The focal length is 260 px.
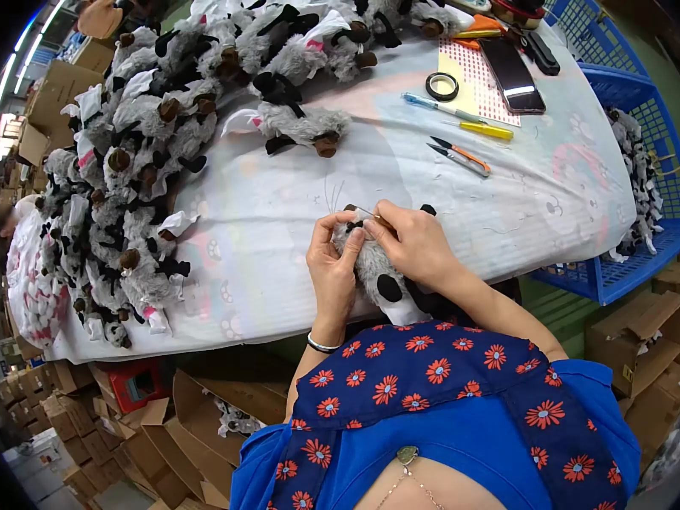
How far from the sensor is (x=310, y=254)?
323 millimetres

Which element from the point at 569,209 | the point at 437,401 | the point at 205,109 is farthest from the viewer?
the point at 205,109

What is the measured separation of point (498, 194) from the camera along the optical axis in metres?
0.325

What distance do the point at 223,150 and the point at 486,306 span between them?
1.622ft

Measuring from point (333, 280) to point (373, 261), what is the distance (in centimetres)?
5.5

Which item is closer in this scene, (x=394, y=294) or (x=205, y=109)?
(x=394, y=294)

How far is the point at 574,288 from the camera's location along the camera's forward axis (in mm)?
624

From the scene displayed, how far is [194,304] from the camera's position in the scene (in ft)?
1.521

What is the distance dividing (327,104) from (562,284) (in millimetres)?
962

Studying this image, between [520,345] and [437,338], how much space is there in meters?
0.085

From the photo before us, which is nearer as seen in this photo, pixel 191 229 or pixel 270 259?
pixel 270 259

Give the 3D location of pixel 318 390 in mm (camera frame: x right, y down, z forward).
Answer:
(-22, 133, 233)

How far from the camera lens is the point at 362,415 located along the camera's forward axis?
189 mm

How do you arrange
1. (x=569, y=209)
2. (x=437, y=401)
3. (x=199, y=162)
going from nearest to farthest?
(x=437, y=401)
(x=569, y=209)
(x=199, y=162)

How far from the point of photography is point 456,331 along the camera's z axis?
0.778 feet

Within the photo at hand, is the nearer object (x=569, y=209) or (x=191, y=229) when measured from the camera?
(x=569, y=209)

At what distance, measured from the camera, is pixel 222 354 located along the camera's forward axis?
1.756 m

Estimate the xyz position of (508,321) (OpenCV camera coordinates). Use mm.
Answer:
(197, 77, 253)

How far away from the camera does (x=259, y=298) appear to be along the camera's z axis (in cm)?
42.2

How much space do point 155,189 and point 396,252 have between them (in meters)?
0.472

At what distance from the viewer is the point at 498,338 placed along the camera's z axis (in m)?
0.210

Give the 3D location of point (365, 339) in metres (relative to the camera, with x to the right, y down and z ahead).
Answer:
(0.028, 0.094, 0.278)

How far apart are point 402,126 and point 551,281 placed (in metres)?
0.894
